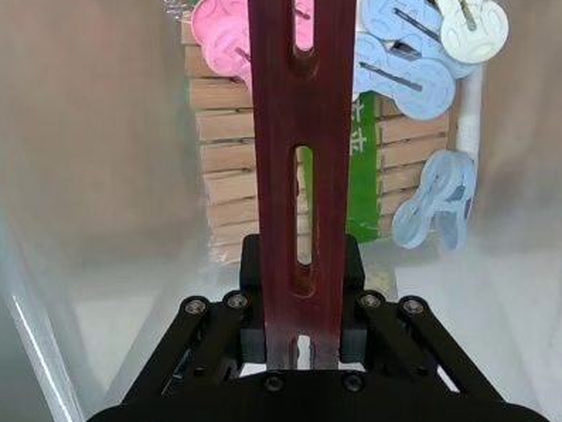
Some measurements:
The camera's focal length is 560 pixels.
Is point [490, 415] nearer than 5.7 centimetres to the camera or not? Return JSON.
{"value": false}

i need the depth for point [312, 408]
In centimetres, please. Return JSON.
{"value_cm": 12}

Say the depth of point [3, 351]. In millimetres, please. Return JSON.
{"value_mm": 1351}

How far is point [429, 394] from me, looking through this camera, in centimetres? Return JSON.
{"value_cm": 12}

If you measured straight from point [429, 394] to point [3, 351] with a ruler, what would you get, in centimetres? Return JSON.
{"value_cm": 146}

